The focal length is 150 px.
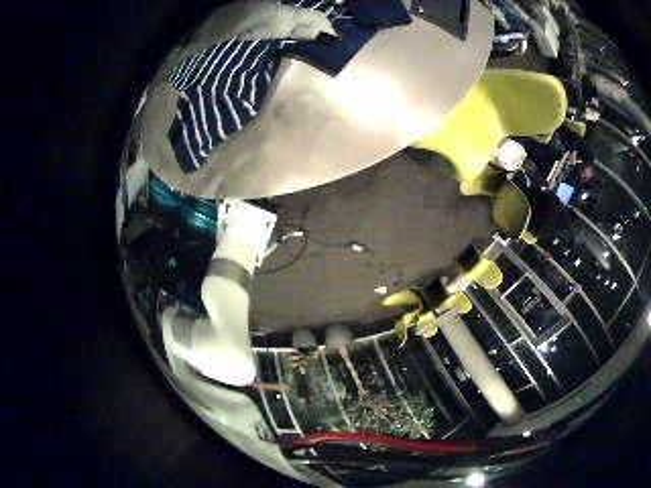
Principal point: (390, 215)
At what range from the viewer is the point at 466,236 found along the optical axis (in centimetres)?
227.0

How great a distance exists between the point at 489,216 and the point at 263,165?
2.727m

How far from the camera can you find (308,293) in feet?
5.159

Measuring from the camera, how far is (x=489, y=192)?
1.585 metres

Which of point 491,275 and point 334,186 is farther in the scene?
point 491,275

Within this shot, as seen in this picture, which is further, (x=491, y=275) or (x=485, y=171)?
(x=491, y=275)

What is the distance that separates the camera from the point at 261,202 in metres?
0.286

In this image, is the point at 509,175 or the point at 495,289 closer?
the point at 509,175

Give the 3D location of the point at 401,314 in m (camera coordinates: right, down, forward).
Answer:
(0.265, 2.342, 3.207)

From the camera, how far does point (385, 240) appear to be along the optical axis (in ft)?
5.104

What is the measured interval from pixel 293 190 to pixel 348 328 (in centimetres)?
310.4

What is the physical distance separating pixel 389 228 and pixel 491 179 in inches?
48.89

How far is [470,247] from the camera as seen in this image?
98.36 inches

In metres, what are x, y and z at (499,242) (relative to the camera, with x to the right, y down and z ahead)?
(2.407, 0.621, 2.904)

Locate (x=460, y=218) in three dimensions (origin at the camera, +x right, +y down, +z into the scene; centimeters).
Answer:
(91.8, 4.8, 188.9)

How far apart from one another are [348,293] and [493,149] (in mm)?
2184

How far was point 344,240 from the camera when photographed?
4.412 feet

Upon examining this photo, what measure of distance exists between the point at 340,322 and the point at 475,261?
2.593 metres

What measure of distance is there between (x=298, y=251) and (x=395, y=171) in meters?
1.082

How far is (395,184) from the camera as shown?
1.222 m

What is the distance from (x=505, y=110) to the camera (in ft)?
1.927

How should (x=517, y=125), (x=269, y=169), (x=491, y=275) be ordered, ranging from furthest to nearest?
(x=491, y=275) > (x=517, y=125) > (x=269, y=169)

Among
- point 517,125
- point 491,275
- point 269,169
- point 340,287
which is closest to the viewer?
point 269,169
